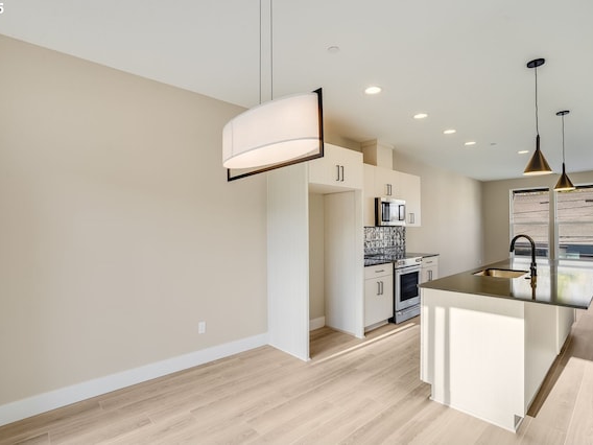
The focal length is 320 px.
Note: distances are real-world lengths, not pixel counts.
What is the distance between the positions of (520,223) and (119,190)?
9.90 meters

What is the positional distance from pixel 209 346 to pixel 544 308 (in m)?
3.14

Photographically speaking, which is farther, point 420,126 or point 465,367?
point 420,126

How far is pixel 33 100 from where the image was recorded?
246 centimetres

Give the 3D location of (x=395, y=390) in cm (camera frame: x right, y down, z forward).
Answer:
(85, 146, 283)

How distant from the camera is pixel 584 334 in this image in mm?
4261

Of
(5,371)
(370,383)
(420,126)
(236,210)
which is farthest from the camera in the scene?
(420,126)

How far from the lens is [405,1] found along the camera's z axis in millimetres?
2028

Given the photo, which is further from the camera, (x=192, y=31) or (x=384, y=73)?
(x=384, y=73)

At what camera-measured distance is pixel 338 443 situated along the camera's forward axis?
2141mm

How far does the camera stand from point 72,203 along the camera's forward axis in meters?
2.61

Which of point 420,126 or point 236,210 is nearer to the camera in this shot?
point 236,210

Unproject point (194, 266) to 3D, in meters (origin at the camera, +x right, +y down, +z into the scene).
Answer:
(-1.05, 0.46, 3.31)

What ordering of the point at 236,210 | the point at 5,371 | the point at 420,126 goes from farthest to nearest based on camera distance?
the point at 420,126
the point at 236,210
the point at 5,371

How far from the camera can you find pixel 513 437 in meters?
2.19

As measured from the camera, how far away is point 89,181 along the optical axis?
2697 millimetres

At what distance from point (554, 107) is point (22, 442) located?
579 centimetres

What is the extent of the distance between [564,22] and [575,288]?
1862 mm

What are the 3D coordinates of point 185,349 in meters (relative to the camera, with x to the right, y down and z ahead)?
(-1.12, 1.28, 3.24)

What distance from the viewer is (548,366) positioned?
295cm

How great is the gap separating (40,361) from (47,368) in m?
0.08

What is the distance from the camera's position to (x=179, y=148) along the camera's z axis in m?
3.22

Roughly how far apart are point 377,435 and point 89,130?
324 cm
